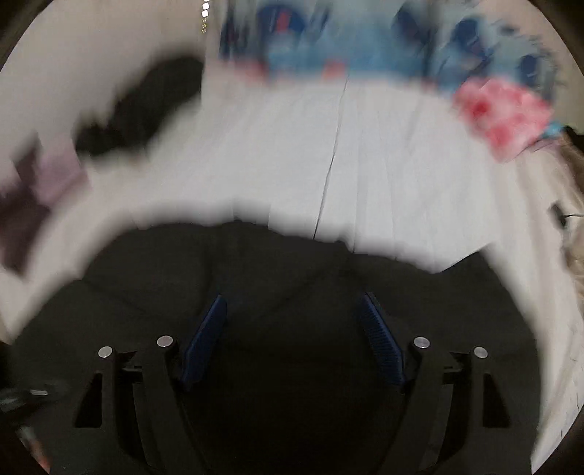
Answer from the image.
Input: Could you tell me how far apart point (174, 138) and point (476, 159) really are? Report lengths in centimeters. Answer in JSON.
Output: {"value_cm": 84}
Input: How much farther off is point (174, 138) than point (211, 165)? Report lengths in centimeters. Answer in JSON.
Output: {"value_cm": 15}
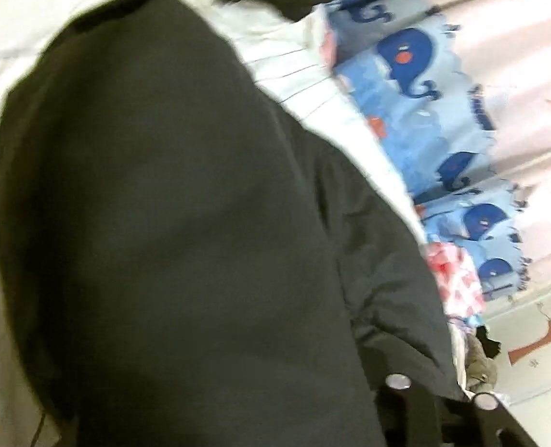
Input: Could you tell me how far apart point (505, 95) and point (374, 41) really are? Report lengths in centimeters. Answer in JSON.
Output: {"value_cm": 56}
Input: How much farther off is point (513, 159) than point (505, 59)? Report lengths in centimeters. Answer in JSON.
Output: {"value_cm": 21}
